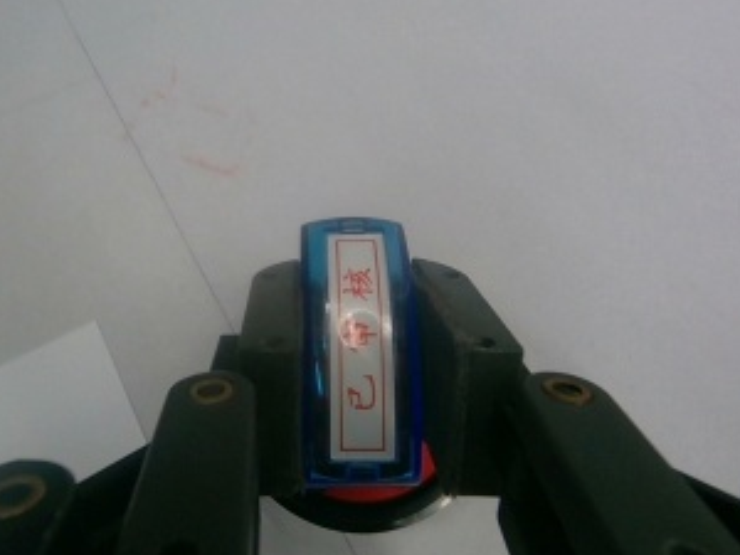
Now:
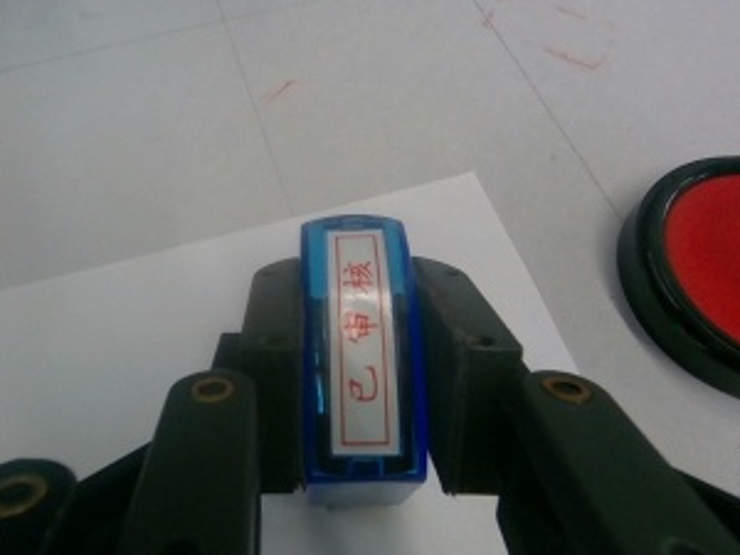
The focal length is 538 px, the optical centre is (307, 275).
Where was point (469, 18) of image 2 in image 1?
[109, 133]
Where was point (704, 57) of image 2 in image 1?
[338, 143]
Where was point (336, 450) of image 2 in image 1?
moved
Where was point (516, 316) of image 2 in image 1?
hidden
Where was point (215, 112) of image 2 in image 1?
out of view
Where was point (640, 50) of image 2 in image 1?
[277, 144]
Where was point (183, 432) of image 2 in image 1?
on the gripper
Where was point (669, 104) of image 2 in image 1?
[301, 203]
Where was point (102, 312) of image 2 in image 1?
out of view
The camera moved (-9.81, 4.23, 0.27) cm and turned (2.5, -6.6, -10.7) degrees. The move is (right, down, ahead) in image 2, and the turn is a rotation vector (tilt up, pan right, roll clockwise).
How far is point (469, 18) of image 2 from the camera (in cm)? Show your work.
Match in image 1: (109, 133)
Lens distortion: small
Corrected for the turn = (109, 133) rotated by (-2.5, 6.6, 10.7) degrees = (204, 135)
Parallax in x = 204 - 469 = -265 px
Pixels from centre = 204 - 307 = -103 px
Depth = (focal length * move right - pixels from centre * move ahead) / parallax = (538 * (-9.81) - (-103) * 0.27) / (-265) = (-5277.78 - (-27.81)) / (-265) = -5249.97 / (-265) = 19.8 cm
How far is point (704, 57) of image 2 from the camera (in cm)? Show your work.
Match in image 1: (338, 143)
Lens distortion: small
Corrected for the turn = (338, 143) rotated by (-2.5, 6.6, 10.7) degrees = (422, 180)
Parallax in x = 422 - 704 = -282 px
Pixels from centre = 422 - 307 = 115 px
Depth = (focal length * move right - pixels from centre * move ahead) / parallax = (538 * (-9.81) - 115 * 0.27) / (-282) = (-5277.78 - 31.05) / (-282) = -5308.83 / (-282) = 18.8 cm
